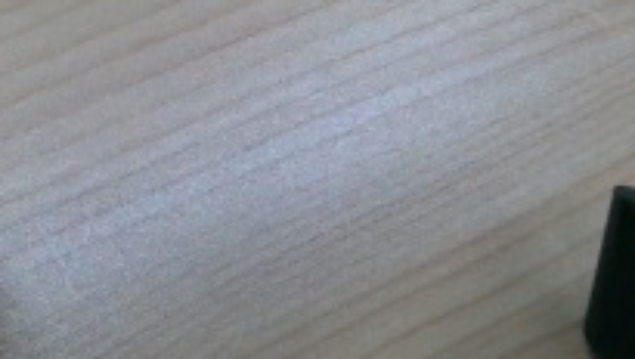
Depth to the surface at column 481, row 1, please. Measure in centimeters. No need to be exact. 13 centimetres
Camera distance of the desk located at column 230, row 32? Measure in centimeters. No need to be exact. 12 centimetres
Determine the distance from the surface at column 590, row 329 to the desk located at column 230, row 32. Measure in centimeters. No need to be exact. 7 centimetres
Measure the straight-line distance from the surface at column 357, row 239 to the surface at column 69, row 357. Measure in centimeters. No need to be exact. 5 centimetres
camera to the surface at column 590, row 329 distance pls
Measure in centimeters. No need to be exact. 10 centimetres
Estimate the camera's range to the surface at column 196, row 338. Measure in centimeters. No need to be exact. 10 centimetres
